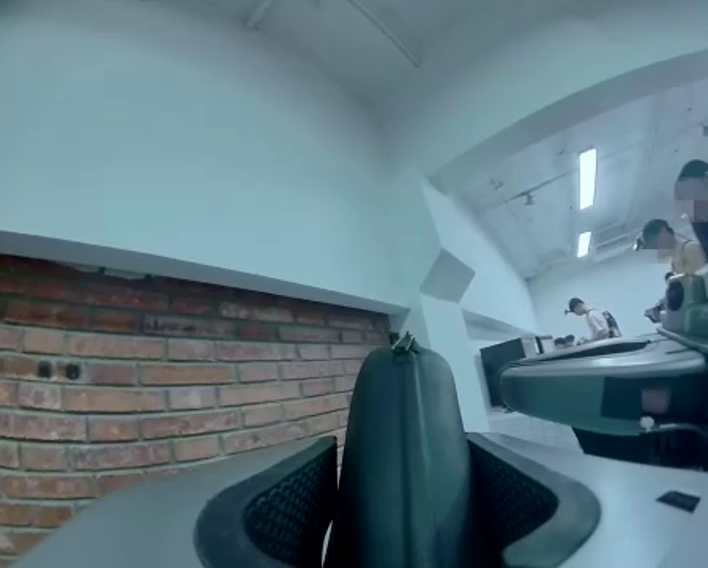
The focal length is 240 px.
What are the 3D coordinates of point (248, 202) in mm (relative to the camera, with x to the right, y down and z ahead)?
(-312, -240, 695)

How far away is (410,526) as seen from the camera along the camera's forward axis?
0.160 ft

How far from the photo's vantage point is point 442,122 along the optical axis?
1.263 m

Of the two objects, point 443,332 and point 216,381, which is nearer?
point 216,381

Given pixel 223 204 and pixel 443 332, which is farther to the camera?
pixel 443 332

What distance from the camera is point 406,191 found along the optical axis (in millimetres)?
1209

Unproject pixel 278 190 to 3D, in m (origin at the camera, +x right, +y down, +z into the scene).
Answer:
(-0.255, -0.313, 0.793)

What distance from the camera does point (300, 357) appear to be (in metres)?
0.729

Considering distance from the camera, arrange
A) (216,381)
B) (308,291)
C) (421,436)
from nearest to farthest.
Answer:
(421,436), (216,381), (308,291)

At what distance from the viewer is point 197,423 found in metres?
0.471

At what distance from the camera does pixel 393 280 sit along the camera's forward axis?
1037mm

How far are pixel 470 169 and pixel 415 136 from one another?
0.437 m

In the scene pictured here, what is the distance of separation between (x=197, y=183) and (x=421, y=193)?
931 mm

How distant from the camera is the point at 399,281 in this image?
1.066 metres

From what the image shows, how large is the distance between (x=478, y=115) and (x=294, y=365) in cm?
149.8

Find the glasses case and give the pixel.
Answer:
(404, 499)

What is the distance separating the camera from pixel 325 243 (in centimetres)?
84.3

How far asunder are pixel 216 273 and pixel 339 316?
461mm
